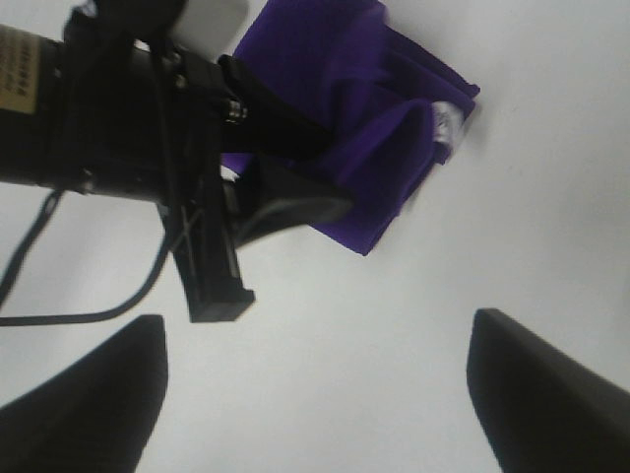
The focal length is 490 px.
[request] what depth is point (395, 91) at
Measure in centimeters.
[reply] 32 cm
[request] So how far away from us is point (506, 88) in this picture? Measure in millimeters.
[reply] 324 mm
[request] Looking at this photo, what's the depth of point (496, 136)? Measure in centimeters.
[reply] 33 cm
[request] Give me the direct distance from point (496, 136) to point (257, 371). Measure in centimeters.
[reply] 23 cm
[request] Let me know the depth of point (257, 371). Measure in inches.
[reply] 14 in
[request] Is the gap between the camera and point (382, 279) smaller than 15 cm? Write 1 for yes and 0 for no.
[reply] 0
